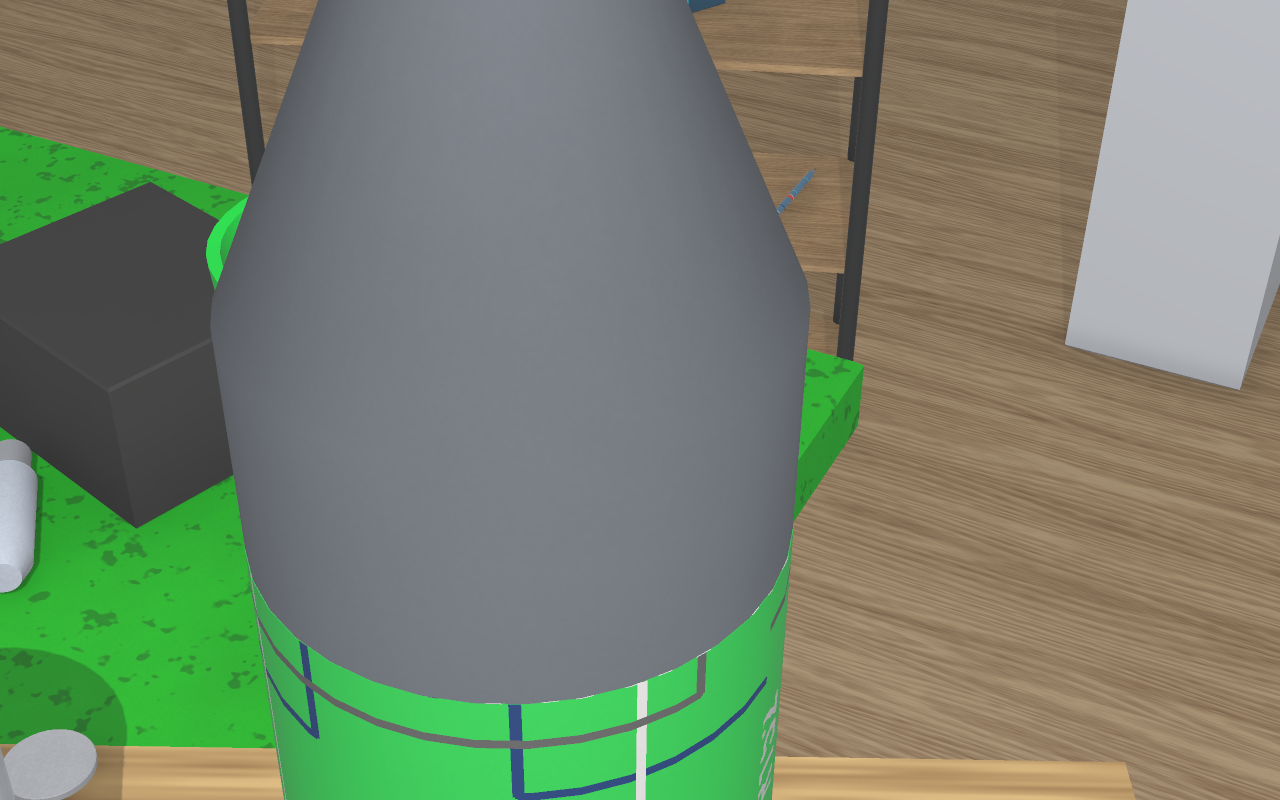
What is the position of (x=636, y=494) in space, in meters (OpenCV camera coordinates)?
(0.000, 0.011, 0.200)

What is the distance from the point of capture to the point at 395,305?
191 mm

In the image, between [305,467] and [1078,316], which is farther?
[1078,316]

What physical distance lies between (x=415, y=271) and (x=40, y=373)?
1.040ft

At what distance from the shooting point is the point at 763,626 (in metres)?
0.233

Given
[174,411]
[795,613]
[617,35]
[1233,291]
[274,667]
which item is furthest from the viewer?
[1233,291]

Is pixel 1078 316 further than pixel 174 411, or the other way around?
pixel 1078 316

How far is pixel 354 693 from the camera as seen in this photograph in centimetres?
22.1

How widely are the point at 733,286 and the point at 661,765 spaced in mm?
67

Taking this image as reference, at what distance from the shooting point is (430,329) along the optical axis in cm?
19.1

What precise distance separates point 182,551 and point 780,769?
0.571 feet

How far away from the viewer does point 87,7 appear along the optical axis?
9.094 ft

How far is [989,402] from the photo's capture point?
6.314ft

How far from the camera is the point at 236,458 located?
0.219 metres

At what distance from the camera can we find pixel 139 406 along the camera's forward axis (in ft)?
1.508

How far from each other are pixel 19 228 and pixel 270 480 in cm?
43.9

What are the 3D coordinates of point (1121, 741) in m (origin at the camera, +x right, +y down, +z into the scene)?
(0.417, 0.296, 1.516)
